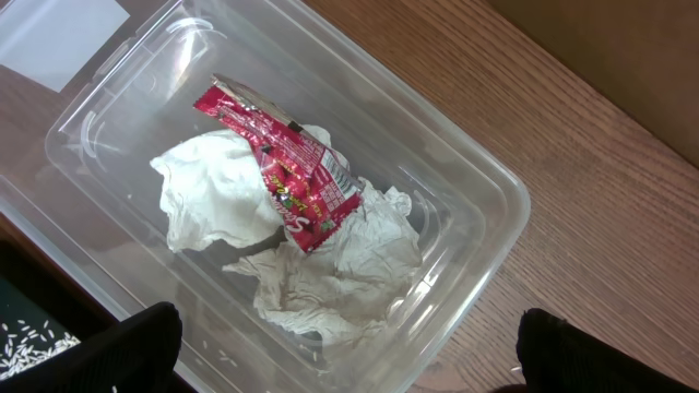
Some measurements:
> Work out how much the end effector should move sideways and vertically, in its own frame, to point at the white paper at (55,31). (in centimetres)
left 20.2 cm, then up 6.9 cm
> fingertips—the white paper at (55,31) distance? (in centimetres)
28.9 cm
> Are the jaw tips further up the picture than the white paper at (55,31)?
no
